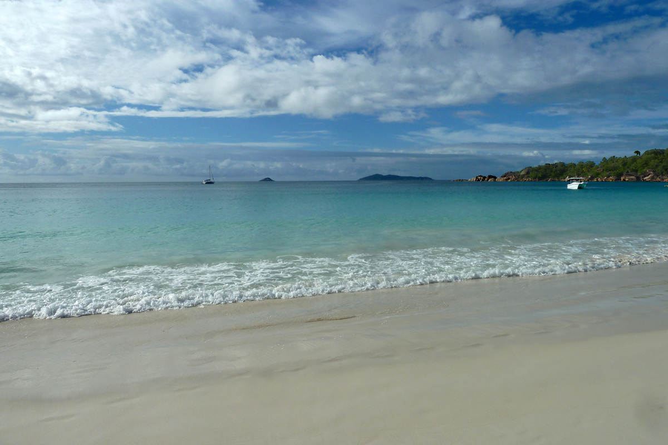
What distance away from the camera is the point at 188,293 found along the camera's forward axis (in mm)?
7688

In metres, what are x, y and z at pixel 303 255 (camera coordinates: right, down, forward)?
(-1.03, 1.10, 11.75)

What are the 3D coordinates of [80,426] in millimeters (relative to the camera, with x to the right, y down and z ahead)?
(-2479, 2005, 3469)

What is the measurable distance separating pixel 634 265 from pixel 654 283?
2427 mm

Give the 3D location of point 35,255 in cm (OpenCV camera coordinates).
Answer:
(-1010, 110, 1197)

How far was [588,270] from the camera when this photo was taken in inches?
384

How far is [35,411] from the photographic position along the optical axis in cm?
374

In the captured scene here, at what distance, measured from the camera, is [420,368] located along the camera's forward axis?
435 centimetres

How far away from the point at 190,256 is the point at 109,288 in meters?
3.69

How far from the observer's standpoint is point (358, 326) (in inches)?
230

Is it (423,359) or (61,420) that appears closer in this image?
(61,420)

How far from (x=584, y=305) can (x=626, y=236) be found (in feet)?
39.3

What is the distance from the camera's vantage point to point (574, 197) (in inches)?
2014

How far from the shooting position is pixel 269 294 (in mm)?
7695

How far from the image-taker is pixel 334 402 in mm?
3693

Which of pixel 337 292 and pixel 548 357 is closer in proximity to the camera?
pixel 548 357

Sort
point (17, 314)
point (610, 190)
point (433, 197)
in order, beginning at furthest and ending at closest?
point (610, 190) → point (433, 197) → point (17, 314)

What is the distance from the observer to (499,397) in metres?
3.67

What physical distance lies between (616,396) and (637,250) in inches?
461

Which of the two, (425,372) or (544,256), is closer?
(425,372)

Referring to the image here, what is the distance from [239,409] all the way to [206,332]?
95.3 inches

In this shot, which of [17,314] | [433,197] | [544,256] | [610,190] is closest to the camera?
[17,314]

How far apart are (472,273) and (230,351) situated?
21.9 feet
